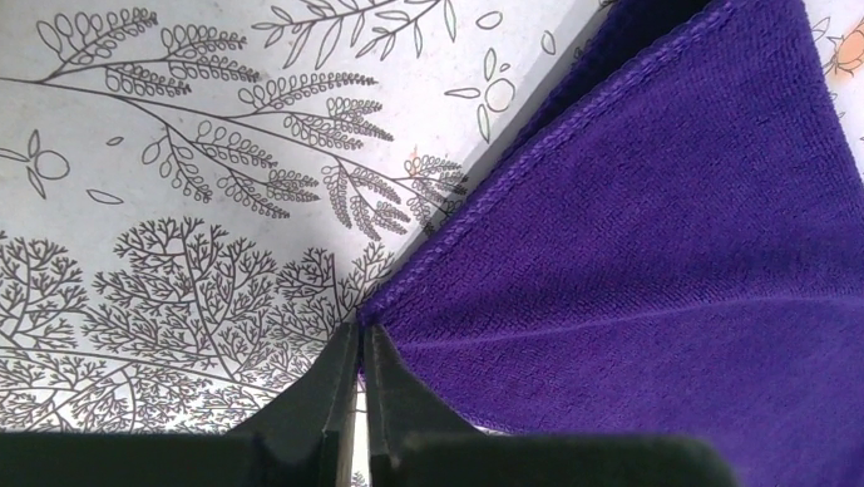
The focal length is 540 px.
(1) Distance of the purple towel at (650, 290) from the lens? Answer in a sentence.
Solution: The depth is 7.0 inches.
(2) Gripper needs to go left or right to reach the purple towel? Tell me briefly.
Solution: Looks like right.
